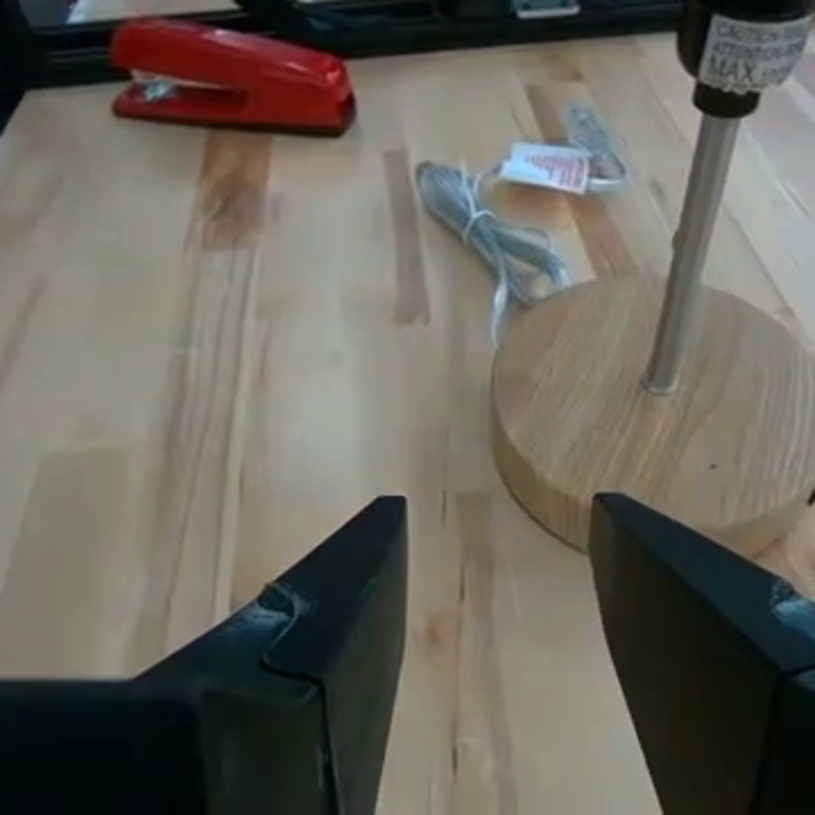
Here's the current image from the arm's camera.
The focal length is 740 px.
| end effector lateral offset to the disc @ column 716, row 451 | 8.9 cm right. |
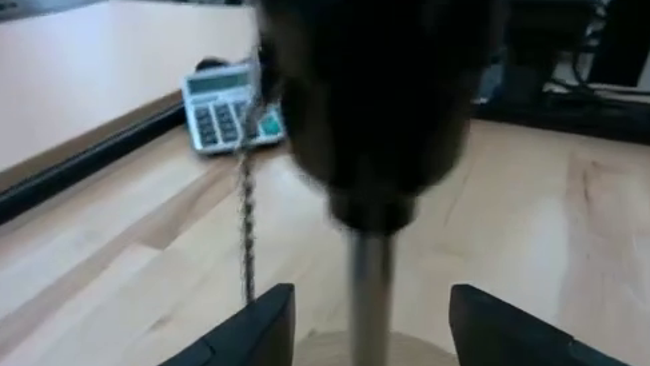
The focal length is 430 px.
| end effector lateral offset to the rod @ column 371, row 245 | 0.3 cm left. |
